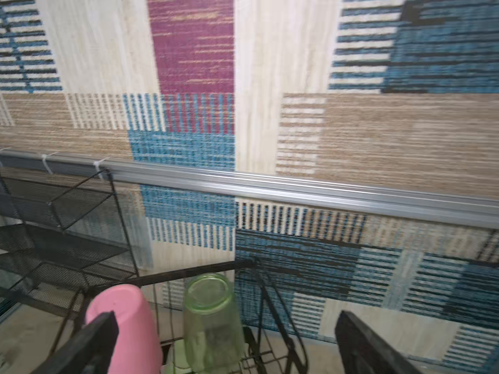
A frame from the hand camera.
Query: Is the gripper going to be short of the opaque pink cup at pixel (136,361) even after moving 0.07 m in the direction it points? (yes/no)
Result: Yes.
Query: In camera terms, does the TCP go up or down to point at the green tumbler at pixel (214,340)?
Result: Down.
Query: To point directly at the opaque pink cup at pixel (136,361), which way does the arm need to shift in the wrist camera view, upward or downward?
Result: Down.
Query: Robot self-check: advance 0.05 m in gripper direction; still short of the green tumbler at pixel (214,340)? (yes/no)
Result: Yes.
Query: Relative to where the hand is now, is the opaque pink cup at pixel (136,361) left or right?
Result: Left.
